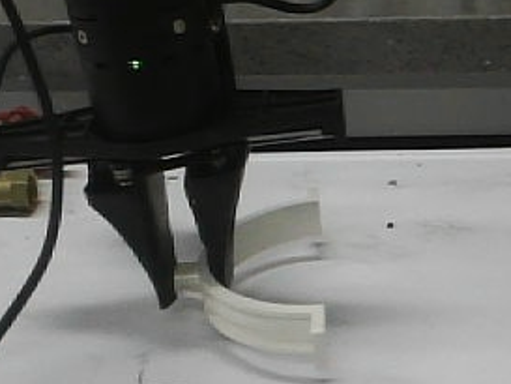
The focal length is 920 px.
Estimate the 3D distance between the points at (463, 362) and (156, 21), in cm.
19.9
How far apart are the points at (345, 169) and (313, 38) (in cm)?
9.1
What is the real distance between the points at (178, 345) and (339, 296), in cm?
8.8
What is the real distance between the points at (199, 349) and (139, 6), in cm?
16.1
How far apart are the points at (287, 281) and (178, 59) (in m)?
0.156
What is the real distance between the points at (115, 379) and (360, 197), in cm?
23.0
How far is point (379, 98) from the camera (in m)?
0.657
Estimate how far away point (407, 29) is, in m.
0.619
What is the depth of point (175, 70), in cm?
37.5
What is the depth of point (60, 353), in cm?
42.9
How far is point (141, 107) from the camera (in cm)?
37.5
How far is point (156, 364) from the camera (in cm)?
41.9
